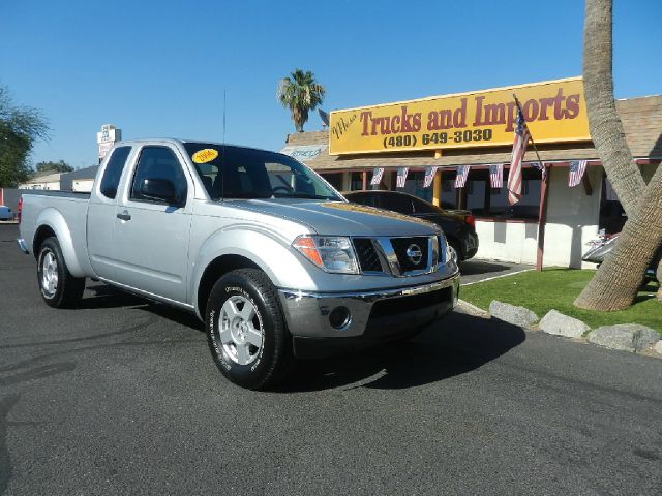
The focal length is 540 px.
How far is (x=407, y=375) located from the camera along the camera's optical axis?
4.22m

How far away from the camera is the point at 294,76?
3531 cm

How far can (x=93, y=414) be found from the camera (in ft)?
10.9

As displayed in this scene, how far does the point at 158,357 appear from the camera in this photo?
449cm

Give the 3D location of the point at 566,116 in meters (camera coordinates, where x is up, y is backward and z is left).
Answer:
(2.92, -11.85, -5.20)

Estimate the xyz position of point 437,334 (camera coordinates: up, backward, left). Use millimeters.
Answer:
(-898, -5574, -1103)

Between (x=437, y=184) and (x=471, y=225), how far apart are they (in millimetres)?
4658

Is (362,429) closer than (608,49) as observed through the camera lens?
Yes

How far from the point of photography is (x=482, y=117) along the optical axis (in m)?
13.4

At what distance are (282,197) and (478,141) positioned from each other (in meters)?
9.96

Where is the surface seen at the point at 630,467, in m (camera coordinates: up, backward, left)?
(-1.17, -2.85, -1.59)

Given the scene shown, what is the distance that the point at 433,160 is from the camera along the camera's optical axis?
14.3 m

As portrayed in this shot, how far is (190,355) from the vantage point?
4.52 metres

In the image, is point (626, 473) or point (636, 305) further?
point (636, 305)

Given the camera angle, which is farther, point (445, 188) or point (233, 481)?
point (445, 188)

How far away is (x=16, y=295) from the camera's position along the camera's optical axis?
715cm

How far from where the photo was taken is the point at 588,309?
6.90 m

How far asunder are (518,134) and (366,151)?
248 inches

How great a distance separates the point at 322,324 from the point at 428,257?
3.72 ft

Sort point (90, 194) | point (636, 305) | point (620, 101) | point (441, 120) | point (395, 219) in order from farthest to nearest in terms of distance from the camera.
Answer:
1. point (441, 120)
2. point (620, 101)
3. point (636, 305)
4. point (90, 194)
5. point (395, 219)

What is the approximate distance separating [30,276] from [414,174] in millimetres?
10761

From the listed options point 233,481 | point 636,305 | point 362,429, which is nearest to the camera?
point 233,481

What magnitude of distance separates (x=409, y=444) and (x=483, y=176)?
12.2 m
